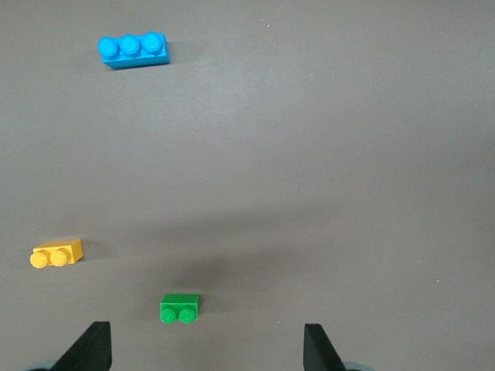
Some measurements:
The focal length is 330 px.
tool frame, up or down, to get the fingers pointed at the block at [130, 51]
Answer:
up
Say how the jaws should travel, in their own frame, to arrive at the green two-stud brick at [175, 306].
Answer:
left by 81 mm, down by 137 mm, forward by 370 mm
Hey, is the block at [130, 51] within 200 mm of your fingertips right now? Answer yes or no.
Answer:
no
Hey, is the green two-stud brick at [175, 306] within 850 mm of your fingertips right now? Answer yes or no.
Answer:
yes
